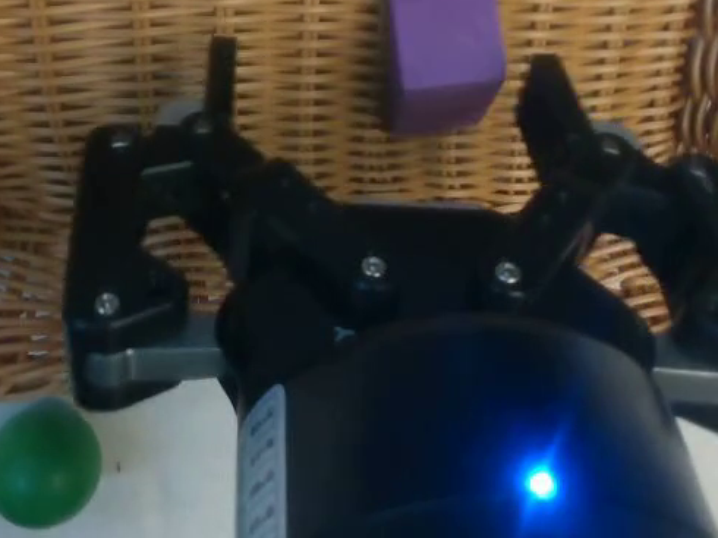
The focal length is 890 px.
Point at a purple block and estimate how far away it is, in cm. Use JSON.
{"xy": [446, 40], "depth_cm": 25.8}
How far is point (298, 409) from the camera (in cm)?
11.9
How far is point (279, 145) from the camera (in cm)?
29.3
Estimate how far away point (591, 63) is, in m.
0.291
